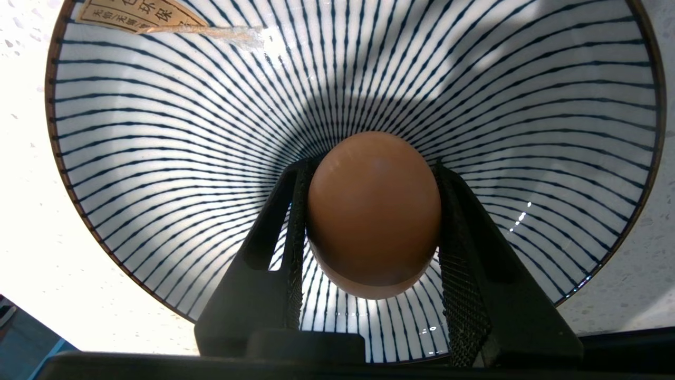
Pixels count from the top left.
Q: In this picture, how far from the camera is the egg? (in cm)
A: It's roughly 9.8 cm from the lens.
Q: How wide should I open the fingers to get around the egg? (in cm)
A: 4.2 cm wide.
